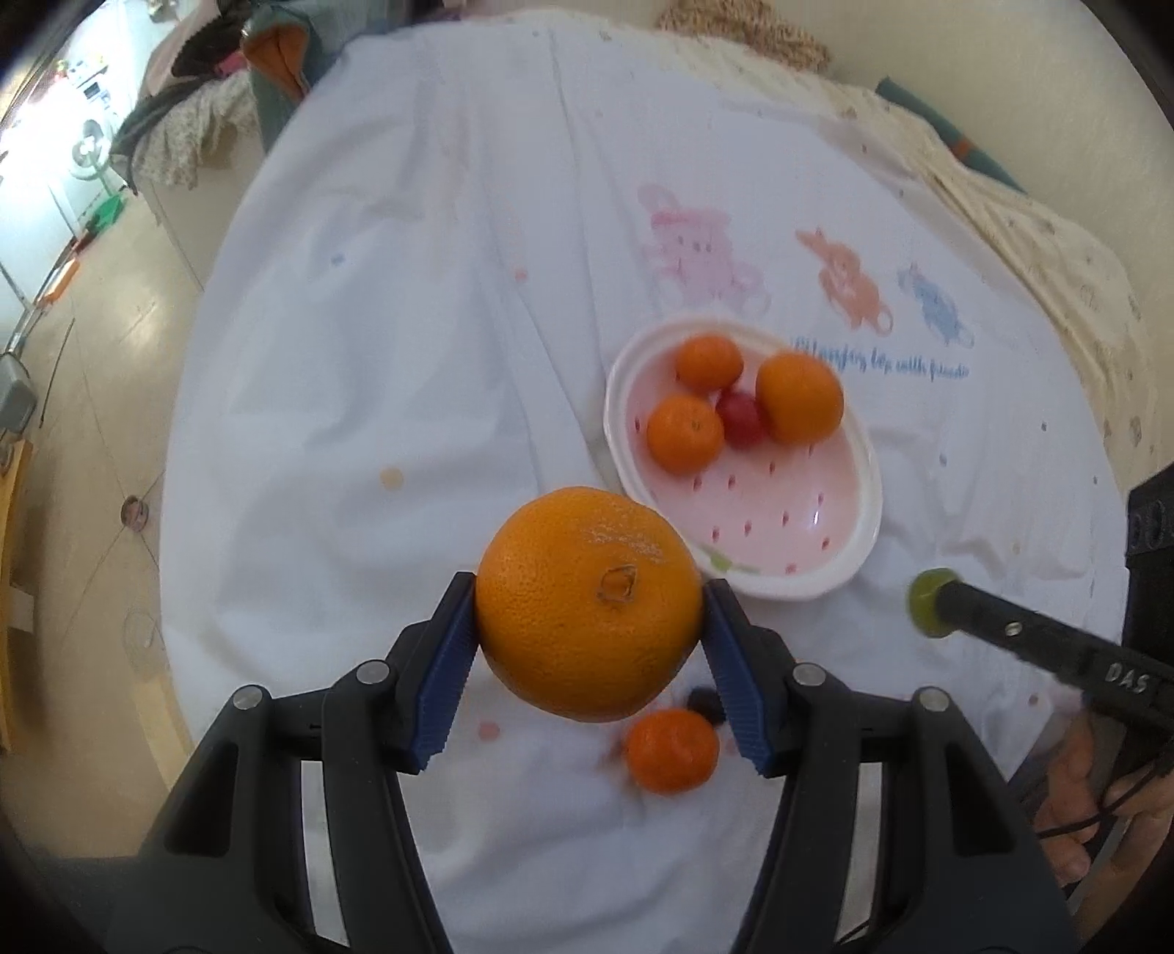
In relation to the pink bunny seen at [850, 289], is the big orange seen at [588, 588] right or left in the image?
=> left
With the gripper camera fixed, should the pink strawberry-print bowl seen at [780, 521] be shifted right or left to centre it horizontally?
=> left
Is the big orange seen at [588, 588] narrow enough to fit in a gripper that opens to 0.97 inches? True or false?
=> false
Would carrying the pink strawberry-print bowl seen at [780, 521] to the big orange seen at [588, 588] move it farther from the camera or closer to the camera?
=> closer
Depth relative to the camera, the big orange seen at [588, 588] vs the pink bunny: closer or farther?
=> closer
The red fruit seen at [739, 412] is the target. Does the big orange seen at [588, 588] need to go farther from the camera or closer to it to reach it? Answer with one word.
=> farther
